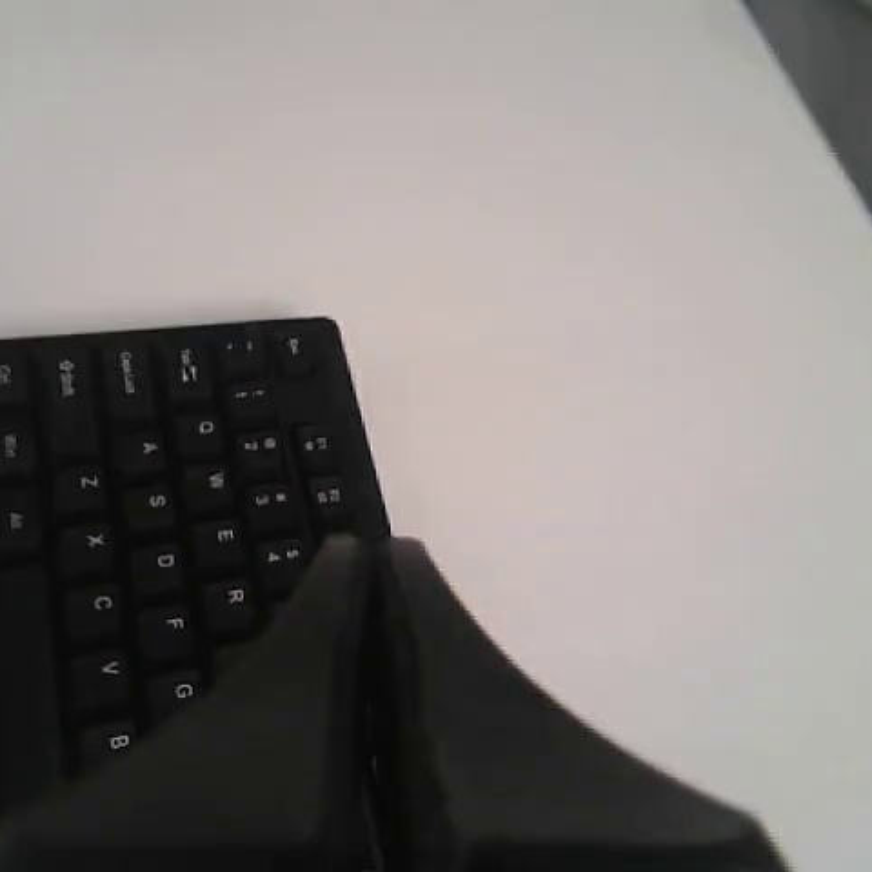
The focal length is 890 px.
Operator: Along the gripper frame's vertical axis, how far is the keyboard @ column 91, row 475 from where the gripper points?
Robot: 0.044 meters down
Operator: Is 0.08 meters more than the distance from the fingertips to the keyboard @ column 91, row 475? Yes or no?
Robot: no
